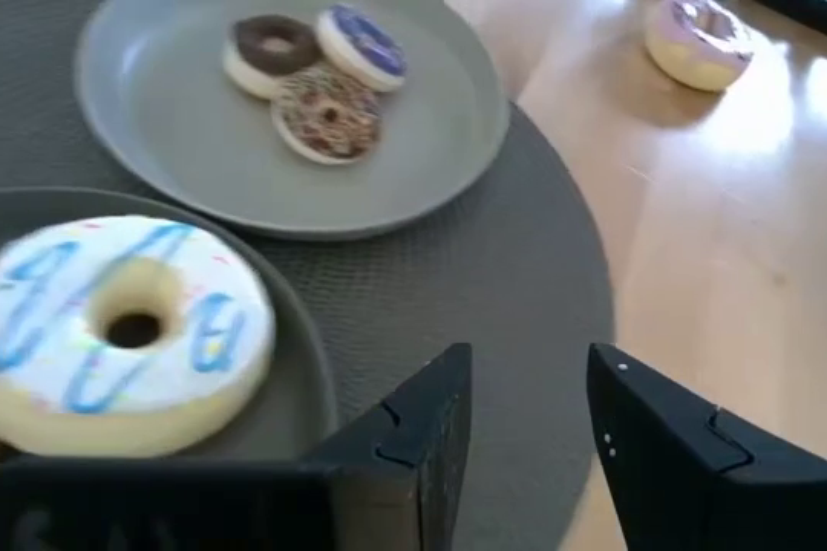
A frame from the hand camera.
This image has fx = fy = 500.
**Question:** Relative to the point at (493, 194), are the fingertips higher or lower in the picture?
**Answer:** lower

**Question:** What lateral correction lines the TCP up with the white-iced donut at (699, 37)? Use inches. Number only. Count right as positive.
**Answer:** 6

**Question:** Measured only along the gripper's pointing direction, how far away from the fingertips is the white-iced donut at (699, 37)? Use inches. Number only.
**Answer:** 11

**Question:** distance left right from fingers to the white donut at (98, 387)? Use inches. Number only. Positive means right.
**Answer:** -5

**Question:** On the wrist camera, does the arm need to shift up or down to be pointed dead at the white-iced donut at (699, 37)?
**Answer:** up

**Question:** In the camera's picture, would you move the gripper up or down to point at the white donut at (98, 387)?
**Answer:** down

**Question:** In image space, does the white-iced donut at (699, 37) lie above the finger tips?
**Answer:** yes

